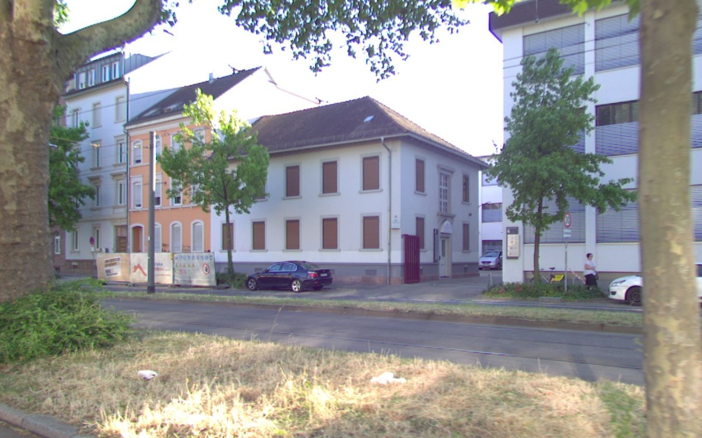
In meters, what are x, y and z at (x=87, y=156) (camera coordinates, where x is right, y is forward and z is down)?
(-21.92, 45.90, -5.03)

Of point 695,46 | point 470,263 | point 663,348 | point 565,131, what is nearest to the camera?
point 695,46

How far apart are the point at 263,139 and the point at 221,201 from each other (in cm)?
736

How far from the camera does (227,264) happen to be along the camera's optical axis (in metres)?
30.5

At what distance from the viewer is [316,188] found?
32790mm

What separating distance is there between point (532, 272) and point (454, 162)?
12048 millimetres

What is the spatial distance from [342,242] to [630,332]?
70.5 ft

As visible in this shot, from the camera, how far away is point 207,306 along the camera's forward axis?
59.1 feet

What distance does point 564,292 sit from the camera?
66.7 ft

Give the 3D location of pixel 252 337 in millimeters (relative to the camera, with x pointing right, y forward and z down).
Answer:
(-1952, 10813, 2294)

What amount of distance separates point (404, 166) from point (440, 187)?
518 cm

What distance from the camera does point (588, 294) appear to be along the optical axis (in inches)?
797

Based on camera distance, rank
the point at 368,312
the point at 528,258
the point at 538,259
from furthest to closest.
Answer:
the point at 528,258 > the point at 538,259 > the point at 368,312

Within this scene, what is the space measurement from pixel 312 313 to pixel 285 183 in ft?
63.7

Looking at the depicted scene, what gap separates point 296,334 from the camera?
11.3m

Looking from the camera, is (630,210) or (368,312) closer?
(368,312)

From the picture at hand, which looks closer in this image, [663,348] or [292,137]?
[663,348]

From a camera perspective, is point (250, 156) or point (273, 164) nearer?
point (250, 156)

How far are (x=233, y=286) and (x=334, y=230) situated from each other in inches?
262

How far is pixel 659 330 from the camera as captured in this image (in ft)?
35.5

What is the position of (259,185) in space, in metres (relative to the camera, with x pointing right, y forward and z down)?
(-4.75, 28.79, -1.68)

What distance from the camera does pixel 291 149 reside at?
33093mm

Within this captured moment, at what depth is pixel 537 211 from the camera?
21229 mm
